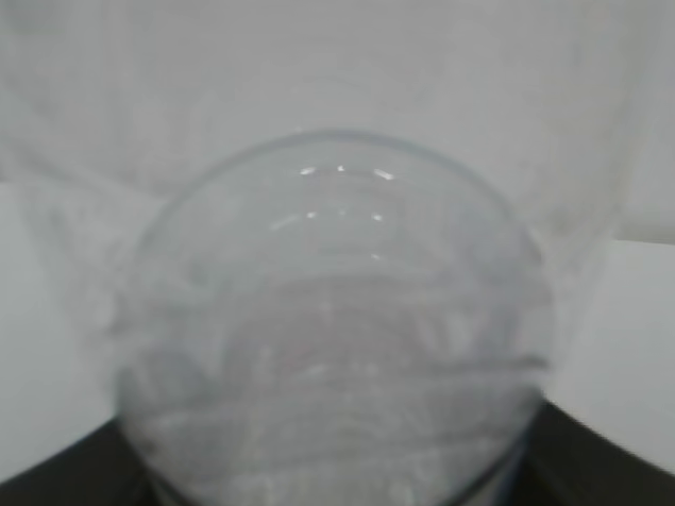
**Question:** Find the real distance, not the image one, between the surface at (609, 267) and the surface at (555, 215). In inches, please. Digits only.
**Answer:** 1.6

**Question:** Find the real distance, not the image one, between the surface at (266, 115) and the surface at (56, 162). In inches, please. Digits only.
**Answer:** 5.9

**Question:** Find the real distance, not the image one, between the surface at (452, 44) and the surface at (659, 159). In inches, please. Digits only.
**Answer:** 4.7

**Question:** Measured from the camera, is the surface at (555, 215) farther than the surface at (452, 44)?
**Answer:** Yes

